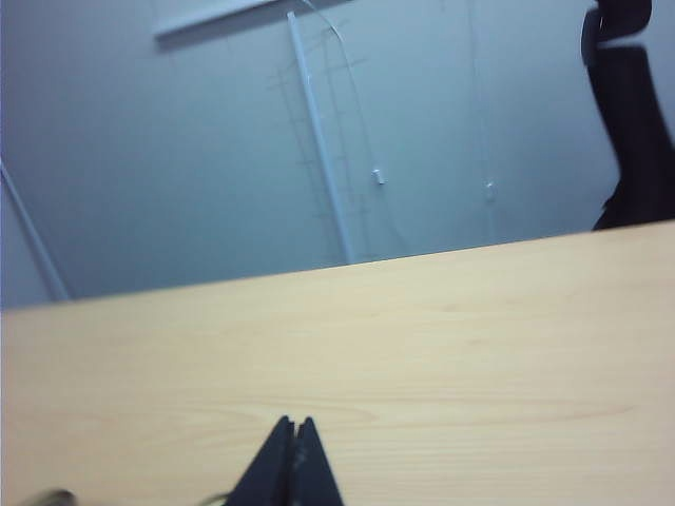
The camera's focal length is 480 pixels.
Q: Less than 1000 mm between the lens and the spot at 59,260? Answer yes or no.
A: No
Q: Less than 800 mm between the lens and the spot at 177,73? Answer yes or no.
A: No
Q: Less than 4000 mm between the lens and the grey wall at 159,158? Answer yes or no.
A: Yes
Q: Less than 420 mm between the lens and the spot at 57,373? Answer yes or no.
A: No
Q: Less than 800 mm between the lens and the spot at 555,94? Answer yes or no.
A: No
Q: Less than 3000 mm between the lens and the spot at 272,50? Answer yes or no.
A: Yes
